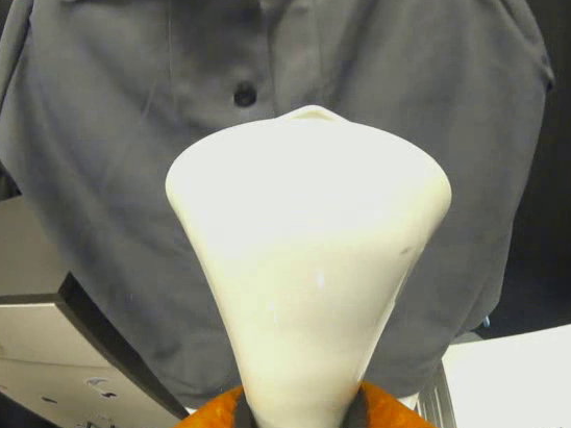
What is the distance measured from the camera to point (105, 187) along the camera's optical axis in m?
0.245

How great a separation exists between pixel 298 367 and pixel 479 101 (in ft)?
0.796

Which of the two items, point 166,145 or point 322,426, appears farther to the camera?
point 166,145

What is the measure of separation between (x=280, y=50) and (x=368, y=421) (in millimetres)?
237

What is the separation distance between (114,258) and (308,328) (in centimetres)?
24.1

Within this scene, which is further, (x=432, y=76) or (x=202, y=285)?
(x=202, y=285)

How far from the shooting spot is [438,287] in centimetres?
29.8

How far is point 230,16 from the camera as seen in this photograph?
18.5cm

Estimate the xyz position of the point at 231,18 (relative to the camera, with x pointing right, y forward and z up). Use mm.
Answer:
(-37, 186, 152)

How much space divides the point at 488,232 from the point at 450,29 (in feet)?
0.661

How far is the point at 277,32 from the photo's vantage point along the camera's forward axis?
195mm

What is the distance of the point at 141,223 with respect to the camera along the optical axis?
260 mm

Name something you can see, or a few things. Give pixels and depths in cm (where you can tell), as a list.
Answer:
- grey drawer cabinet (9, 319)
- grey polo shirt (166, 121): 22.4 cm
- white table (530, 381)
- white garment steamer (306, 235)

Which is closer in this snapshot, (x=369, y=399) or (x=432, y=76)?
(x=369, y=399)

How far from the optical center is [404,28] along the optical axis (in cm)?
19.4

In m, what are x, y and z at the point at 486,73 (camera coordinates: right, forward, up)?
(0.150, 0.201, 0.128)

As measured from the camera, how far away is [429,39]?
0.196 meters

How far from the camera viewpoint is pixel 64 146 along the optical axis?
0.739 ft
